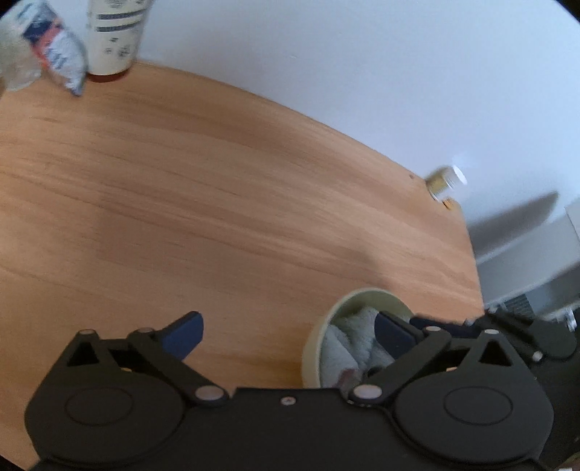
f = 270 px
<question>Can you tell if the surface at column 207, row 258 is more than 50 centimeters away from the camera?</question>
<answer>Nope</answer>
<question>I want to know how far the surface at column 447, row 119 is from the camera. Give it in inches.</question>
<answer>13.7 inches</answer>
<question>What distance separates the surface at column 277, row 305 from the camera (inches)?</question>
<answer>9.5 inches</answer>
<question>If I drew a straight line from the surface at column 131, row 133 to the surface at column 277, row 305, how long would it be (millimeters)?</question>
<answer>238 millimeters</answer>
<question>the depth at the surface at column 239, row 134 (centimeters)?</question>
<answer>30.5 centimeters</answer>
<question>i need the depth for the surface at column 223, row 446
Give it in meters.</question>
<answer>0.043 meters</answer>
